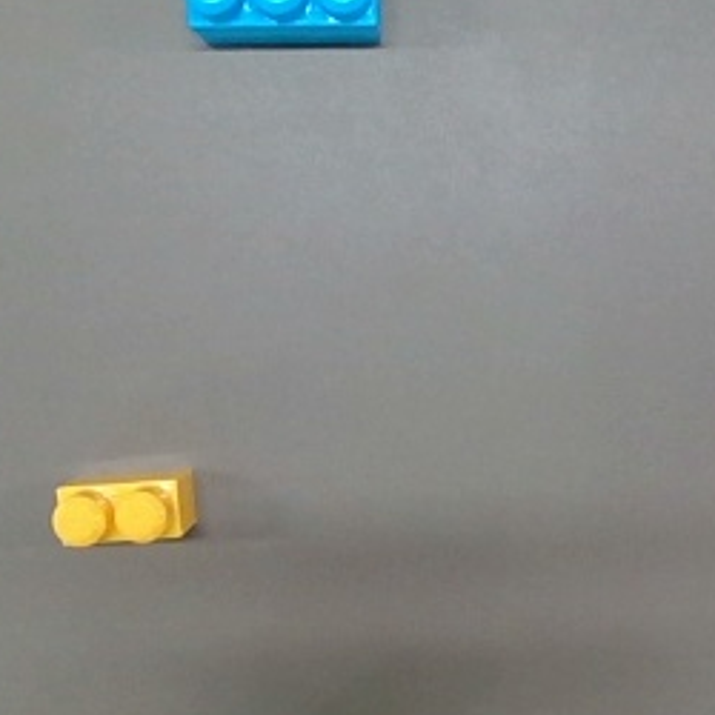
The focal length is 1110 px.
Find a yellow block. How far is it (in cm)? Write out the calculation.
Position in the image: (112, 510)
Endpoints: (52, 520), (193, 502)
Span in the image = √((193 − 52)² + (520 − 502)²) = 142 px
Actual span ≈ 7.0 cm
Depth = focal length × actual span / span in the image = 1110 × 7.0 / 142 = 54.7 cm
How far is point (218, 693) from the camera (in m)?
0.62
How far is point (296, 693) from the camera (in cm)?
62.4
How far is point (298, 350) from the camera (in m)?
0.60
